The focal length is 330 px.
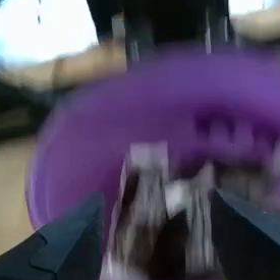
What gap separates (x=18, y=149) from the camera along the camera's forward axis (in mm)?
361

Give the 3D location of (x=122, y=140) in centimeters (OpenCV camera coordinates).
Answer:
(-1.1, 0.0, 21.3)

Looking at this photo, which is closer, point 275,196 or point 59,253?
point 59,253

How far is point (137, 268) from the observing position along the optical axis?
16.6cm

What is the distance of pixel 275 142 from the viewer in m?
0.194

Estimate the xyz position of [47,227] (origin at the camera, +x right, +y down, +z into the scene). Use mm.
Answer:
(-22, 20, 76)

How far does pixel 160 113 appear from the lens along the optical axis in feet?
0.713

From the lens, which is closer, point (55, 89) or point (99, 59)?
point (55, 89)

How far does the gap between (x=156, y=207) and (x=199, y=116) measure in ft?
0.228

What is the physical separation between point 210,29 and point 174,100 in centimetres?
10.4

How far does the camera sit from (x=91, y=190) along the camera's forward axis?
0.646 feet

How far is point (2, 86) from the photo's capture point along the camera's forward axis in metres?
0.316

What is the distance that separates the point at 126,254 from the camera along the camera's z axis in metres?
0.169

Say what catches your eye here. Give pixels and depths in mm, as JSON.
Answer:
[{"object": "dark brown candy", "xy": [161, 243], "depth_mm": 173}]

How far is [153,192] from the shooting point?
19.0 cm

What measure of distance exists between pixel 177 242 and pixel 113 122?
8.2cm

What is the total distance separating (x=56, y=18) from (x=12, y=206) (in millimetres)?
2192

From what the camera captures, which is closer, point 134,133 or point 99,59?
point 134,133
